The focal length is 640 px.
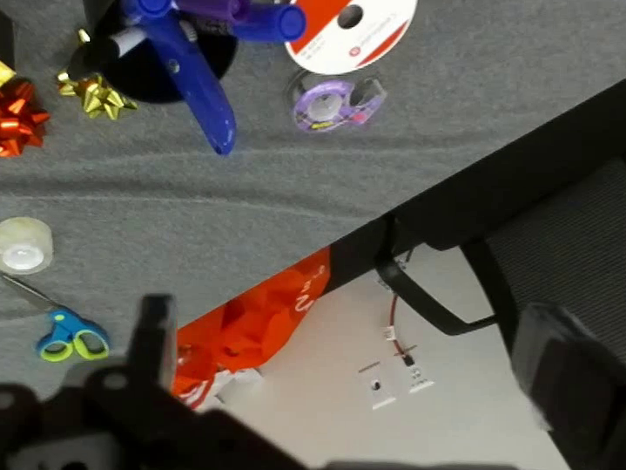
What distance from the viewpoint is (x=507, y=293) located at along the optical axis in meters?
1.13

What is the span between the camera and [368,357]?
1807 mm

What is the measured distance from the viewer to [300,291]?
165.4 cm

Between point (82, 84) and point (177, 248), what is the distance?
0.812 ft

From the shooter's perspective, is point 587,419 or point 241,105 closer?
point 587,419

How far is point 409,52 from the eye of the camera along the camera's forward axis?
0.56 metres

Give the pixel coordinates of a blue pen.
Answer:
[198, 82]

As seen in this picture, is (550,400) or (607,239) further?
(607,239)

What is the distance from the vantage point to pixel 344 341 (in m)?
1.87

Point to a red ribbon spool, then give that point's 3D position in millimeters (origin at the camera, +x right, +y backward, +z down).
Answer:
(351, 6), at (26, -477, -166)

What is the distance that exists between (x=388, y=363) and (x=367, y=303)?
0.19 metres

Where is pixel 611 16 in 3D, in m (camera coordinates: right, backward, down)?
(0.257, -0.602, -0.190)

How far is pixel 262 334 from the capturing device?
1.65m

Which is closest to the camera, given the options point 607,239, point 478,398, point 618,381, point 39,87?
point 618,381

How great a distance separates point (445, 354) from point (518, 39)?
47.40 inches

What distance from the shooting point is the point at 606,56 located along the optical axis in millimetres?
640

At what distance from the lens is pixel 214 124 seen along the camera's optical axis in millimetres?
394

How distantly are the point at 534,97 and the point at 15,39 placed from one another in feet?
1.56

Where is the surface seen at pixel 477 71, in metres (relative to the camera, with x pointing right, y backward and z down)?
(0.146, -0.604, -0.147)
